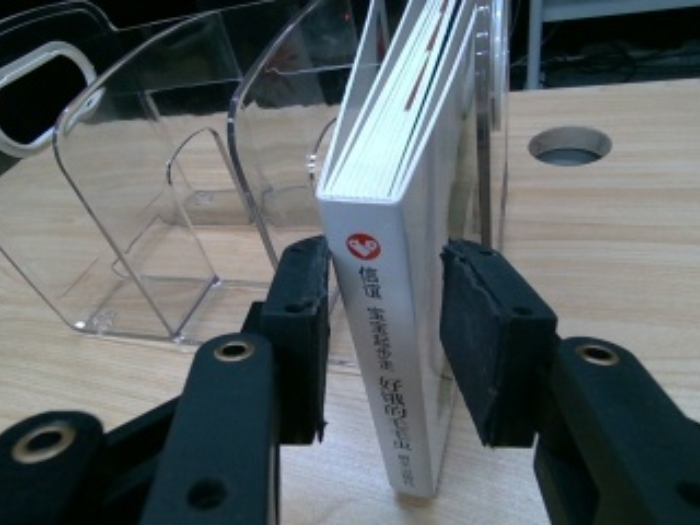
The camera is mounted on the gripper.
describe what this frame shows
A black two-jaw gripper is positioned around a white book standing upright on a light wood table, with a clear plastic organizer behind it.
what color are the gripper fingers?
The gripper fingers are black.
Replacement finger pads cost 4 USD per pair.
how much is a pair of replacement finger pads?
4 USD
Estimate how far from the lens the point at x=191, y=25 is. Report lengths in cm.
25.5
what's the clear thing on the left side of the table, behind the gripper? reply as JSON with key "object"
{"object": "clear plastic organizer with dividers"}
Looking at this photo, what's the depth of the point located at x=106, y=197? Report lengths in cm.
20.1
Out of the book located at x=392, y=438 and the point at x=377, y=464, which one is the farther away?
point at x=377, y=464
